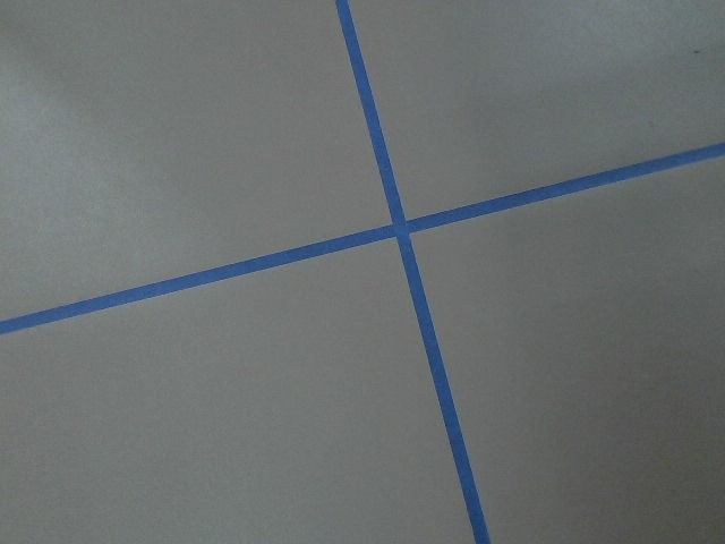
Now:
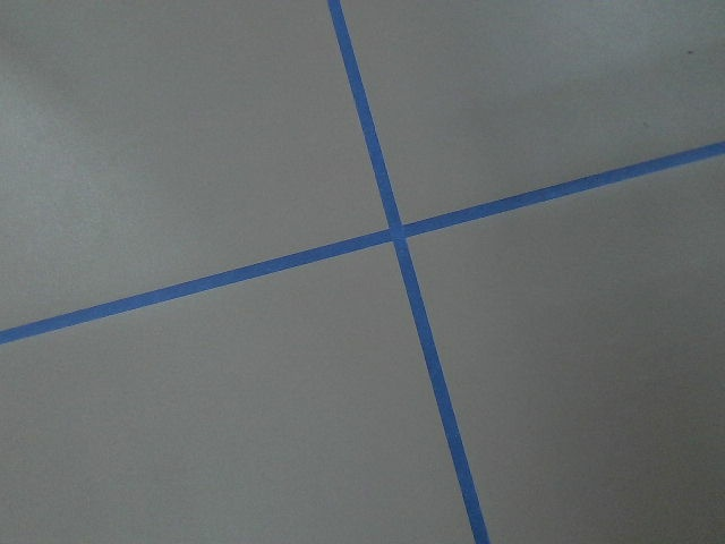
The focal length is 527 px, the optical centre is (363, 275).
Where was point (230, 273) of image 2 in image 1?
[233, 267]
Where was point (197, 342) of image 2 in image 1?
[199, 335]
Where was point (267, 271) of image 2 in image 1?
[270, 265]
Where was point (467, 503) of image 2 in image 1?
[467, 500]
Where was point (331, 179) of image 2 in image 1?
[335, 174]
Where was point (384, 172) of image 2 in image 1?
[388, 168]
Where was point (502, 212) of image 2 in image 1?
[506, 209]
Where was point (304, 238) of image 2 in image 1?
[307, 232]
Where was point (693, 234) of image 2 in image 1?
[697, 233]
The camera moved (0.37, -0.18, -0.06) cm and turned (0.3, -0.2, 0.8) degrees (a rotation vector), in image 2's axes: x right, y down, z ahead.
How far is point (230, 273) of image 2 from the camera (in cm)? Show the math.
In image 1: (233, 267)
Lens distortion: small
Without the rotation = (233, 267) rotated by (-0.3, 0.2, -0.8) degrees = (235, 272)
Disparity in x = 235 − 230 = 5 px, too small to triangulate
Depth ≈ 40.2 cm
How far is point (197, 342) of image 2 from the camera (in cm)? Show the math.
In image 1: (199, 335)
Lens distortion: small
Without the rotation = (199, 335) rotated by (-0.3, 0.2, -0.8) degrees = (202, 340)
Disparity in x = 202 − 197 = 5 px, too small to triangulate
Depth ≈ 39.6 cm
